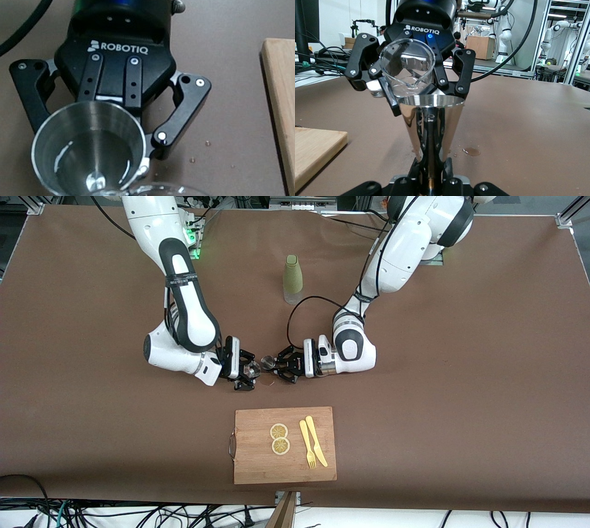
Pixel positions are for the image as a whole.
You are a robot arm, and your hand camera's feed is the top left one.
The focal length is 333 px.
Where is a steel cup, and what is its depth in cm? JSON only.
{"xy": [86, 148], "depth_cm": 15.2}
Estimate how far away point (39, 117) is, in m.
0.168
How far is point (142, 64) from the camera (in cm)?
19.3
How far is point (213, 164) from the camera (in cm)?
28.1
